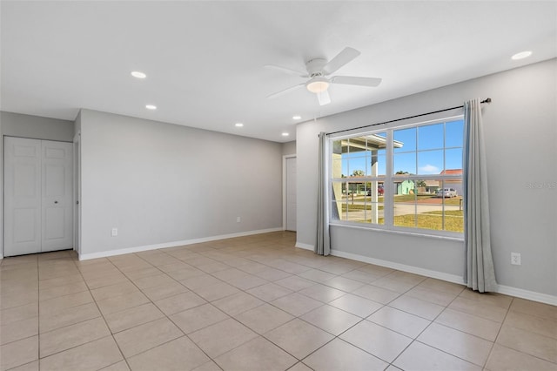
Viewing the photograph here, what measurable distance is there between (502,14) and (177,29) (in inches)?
104

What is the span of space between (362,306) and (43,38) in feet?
13.0

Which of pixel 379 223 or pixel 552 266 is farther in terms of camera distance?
pixel 379 223

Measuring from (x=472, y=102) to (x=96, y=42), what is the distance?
162 inches

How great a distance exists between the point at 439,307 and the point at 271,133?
4827mm

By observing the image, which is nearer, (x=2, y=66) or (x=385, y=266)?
(x=2, y=66)

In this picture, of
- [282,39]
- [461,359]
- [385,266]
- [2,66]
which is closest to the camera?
[461,359]

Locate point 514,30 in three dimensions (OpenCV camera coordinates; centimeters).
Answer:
(203, -133, 220)

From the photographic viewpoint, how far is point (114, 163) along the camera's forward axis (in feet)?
15.3

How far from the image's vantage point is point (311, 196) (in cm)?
502

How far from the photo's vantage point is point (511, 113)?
2.91 metres

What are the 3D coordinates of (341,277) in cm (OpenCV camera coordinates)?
(86, 125, 349)

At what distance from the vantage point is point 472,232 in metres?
3.03

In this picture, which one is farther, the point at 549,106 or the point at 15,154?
the point at 15,154

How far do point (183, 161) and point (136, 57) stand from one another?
3.06m

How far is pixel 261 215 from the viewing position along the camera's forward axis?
22.9 feet

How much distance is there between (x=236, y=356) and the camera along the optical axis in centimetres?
186

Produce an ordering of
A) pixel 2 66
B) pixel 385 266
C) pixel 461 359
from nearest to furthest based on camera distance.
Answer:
1. pixel 461 359
2. pixel 2 66
3. pixel 385 266

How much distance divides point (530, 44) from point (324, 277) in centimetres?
330

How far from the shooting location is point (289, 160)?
741 cm

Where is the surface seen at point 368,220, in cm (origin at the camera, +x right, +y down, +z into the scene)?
(152, 60, 433)

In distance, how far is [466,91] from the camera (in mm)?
3211

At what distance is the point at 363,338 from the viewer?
2.08 metres
